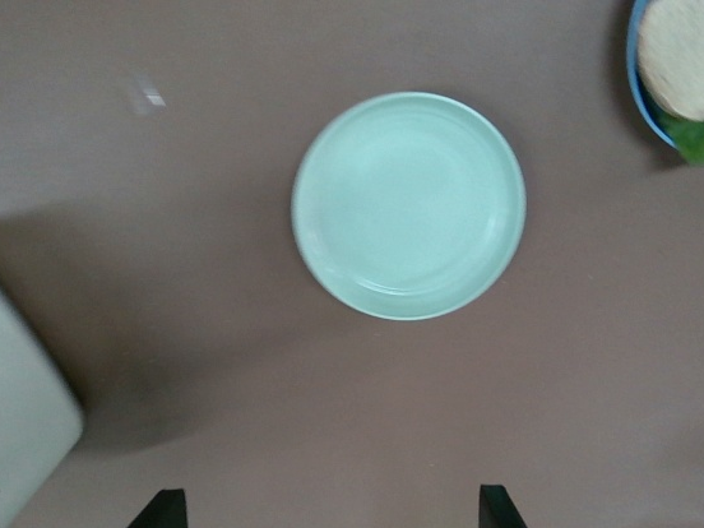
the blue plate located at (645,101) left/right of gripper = right
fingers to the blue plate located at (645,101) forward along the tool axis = 25 cm
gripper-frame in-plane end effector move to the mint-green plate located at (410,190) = right: 5 cm, up: 14 cm
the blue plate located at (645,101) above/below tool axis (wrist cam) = up: 21 cm
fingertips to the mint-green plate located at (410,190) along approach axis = 29 cm
